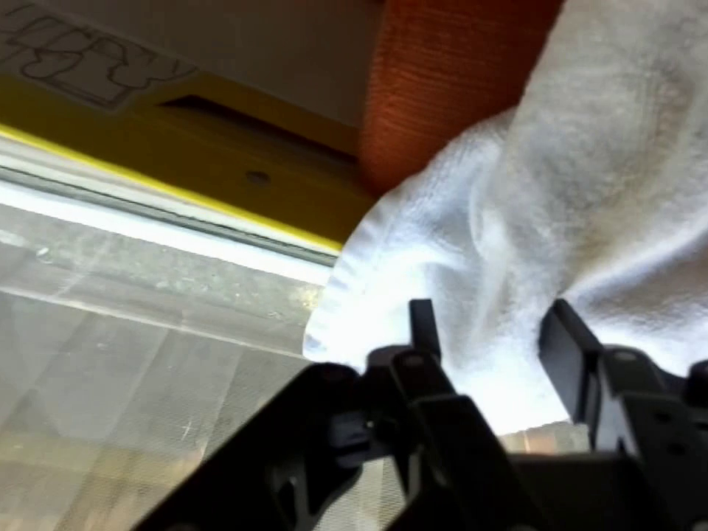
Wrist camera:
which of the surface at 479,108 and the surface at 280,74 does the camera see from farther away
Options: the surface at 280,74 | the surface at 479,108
the surface at 280,74
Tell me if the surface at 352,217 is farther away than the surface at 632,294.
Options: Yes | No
Yes
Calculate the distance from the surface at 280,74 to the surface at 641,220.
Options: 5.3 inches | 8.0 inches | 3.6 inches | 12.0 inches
8.0 inches
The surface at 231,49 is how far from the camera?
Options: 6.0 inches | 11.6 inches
11.6 inches
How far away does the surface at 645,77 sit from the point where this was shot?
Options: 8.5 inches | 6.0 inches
6.0 inches
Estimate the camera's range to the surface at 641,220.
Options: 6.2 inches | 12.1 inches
6.2 inches
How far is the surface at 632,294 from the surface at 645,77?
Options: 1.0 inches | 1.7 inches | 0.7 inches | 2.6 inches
2.6 inches
